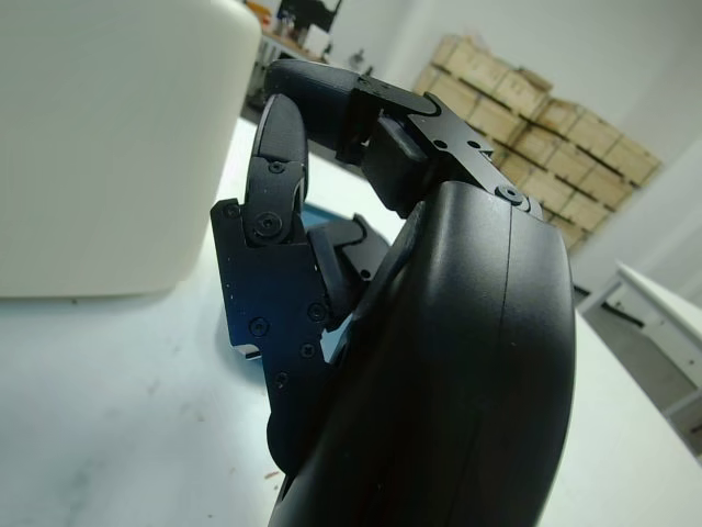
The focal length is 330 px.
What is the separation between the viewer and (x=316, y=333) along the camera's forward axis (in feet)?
0.248

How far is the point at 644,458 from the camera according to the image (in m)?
0.315

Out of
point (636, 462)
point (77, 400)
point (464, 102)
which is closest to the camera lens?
point (77, 400)

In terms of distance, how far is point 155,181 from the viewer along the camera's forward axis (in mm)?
170

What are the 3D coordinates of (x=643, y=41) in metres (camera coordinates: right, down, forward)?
(2.461, -1.779, 2.593)

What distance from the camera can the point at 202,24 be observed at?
0.135m

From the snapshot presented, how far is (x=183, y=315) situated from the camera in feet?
0.694

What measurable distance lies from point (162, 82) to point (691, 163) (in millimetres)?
3758

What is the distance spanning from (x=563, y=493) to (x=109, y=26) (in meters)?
0.382

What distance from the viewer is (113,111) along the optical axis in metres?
0.140

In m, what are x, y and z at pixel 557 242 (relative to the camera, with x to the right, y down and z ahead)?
(0.047, -0.004, 0.072)

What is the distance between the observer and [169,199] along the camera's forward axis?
0.181 metres

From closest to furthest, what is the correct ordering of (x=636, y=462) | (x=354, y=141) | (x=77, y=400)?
(x=354, y=141) < (x=77, y=400) < (x=636, y=462)

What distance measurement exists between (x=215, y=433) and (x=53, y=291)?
0.118 meters

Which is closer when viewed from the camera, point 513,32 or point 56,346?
point 56,346

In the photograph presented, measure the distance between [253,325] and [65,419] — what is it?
0.136 m

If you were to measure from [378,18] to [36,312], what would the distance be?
2.916 m

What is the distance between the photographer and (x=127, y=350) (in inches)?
7.08

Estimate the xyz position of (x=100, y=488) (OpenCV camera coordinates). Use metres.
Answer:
(-0.099, 0.093, 0.132)

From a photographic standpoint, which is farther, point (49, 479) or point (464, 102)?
point (464, 102)

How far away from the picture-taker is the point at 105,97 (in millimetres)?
135

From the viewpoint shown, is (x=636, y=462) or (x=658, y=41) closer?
(x=636, y=462)

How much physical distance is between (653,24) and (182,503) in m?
4.037
